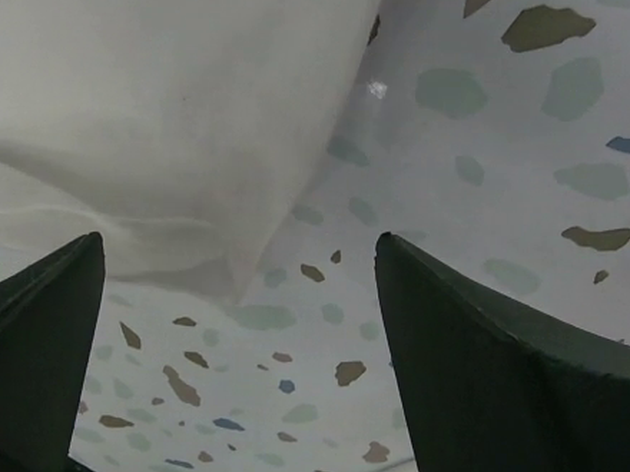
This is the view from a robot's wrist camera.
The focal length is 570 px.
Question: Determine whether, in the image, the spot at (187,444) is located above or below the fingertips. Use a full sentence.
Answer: In the image, the spot at (187,444) is below the fingertips.

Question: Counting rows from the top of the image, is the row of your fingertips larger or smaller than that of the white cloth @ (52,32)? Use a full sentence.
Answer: The row number is larger for the fingertips.

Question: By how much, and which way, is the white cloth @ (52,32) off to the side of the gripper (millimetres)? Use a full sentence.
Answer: Compared with the fingertips, the white cloth @ (52,32) sits off to the side by 56 millimetres to the left.

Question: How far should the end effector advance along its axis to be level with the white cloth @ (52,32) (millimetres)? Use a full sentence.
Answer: Measured along the approach axis, the fingertips are short of the white cloth @ (52,32) by 60 millimetres.

